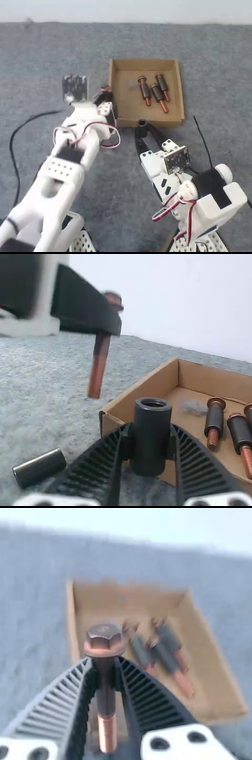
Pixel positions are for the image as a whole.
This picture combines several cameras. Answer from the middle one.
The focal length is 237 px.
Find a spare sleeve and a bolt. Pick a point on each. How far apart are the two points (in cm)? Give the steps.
Spare sleeve: pixel (39, 466), depth: about 18.7 cm
Bolt: pixel (98, 367), depth: about 15.6 cm
Gap in the image plane: about 9.4 cm
Depth gap = 18.7 - 15.6 = 3.1 cm
Straight-line distance = sqrt(gap in the image plane^2 + depth gap^2) = sqrt(9.4^2 + 3.1^2) = 9.9 cm
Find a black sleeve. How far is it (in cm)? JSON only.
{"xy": [151, 422], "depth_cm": 11.3}
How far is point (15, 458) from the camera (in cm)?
21.3
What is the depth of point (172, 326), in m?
0.487
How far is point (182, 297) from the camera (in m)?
0.449
